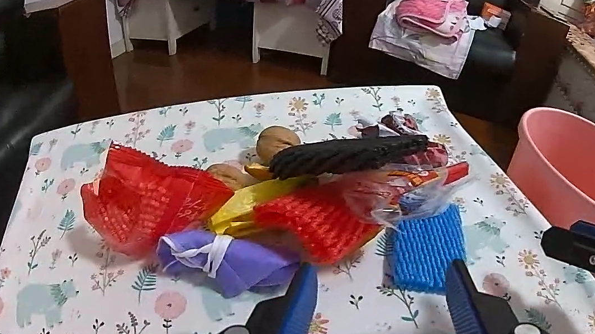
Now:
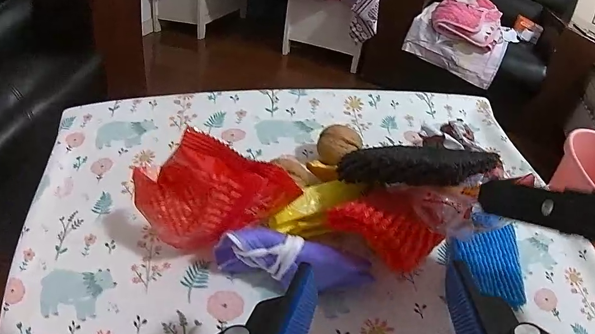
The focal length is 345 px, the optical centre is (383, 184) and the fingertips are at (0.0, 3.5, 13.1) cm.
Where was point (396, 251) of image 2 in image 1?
[320, 242]
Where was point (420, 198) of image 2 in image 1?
[351, 189]
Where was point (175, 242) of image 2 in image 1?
[123, 250]
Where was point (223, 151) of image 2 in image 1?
[147, 161]
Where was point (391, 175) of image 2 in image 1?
[314, 167]
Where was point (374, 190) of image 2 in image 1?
[306, 185]
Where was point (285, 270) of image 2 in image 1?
[216, 267]
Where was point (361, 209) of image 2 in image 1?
[284, 203]
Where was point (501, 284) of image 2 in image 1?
[442, 272]
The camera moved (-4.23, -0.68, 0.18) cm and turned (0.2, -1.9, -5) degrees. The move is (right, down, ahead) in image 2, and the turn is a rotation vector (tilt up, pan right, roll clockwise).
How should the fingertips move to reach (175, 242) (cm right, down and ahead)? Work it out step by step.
Same point in image 1: (123, 250)
Lens distortion: too large to triangulate
Depth by eye ≈ 18.2 cm
Right of the camera ≈ -12.8 cm
Down from the camera ≈ 3.6 cm
Offset = (right, down, depth) - fingertips = (-12.8, 3.6, 18.2) - (0.0, 3.5, 13.1) = (-12.8, 0.1, 5.1) cm
Between the fingers? no
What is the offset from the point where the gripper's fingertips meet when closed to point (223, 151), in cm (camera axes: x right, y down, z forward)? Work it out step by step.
Same point in image 1: (147, 161)
Lens distortion: too large to triangulate
Depth by eye ≈ 15.6 cm
Right of the camera ≈ -7.8 cm
Down from the camera ≈ -1.6 cm
Offset = (right, down, depth) - fingertips = (-7.8, -1.6, 15.6) - (0.0, 3.5, 13.1) = (-7.8, -5.1, 2.5) cm
Between the fingers? no
